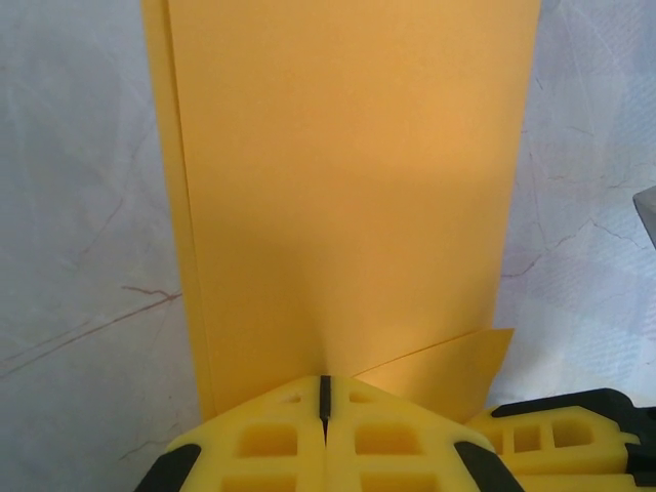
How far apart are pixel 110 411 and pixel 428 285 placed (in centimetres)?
7.8

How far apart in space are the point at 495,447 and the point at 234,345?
94 mm

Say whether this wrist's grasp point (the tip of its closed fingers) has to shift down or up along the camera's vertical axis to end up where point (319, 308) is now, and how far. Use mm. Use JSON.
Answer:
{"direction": "up", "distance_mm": 22}

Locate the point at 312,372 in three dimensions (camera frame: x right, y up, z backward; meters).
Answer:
(-0.002, -0.028, -0.091)

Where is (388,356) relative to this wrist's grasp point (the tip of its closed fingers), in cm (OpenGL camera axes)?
(1.7, 0.7, -1.3)

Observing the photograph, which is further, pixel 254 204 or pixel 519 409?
pixel 519 409

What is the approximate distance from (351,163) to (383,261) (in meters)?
0.026

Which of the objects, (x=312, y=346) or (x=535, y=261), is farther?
(x=535, y=261)

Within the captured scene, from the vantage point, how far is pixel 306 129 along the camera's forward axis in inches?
2.94

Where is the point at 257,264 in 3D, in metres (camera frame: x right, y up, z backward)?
(-0.012, -0.003, -0.076)

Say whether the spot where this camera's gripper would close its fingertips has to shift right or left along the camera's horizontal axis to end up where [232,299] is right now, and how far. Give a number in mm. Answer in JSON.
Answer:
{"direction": "left", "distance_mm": 17}

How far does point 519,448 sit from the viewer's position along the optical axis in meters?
0.121

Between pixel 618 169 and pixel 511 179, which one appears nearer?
pixel 511 179

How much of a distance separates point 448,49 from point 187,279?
76 millimetres

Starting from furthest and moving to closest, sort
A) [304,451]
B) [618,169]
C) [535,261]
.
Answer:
[618,169], [535,261], [304,451]

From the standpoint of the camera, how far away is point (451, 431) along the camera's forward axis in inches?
2.58

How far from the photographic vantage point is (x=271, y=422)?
7.0cm

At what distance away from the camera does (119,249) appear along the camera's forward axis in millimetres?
61

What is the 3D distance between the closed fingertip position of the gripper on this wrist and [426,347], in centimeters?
3.7

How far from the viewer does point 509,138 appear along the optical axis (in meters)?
0.114

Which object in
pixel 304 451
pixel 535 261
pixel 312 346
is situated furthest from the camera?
pixel 535 261

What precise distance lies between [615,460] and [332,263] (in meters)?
0.088

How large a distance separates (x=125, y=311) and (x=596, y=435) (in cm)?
12.1

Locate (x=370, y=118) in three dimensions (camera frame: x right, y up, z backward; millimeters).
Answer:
(10, 27, -83)

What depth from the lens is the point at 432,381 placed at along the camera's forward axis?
0.121 metres

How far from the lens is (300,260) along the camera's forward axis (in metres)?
0.081

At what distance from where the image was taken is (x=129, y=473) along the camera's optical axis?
71 mm
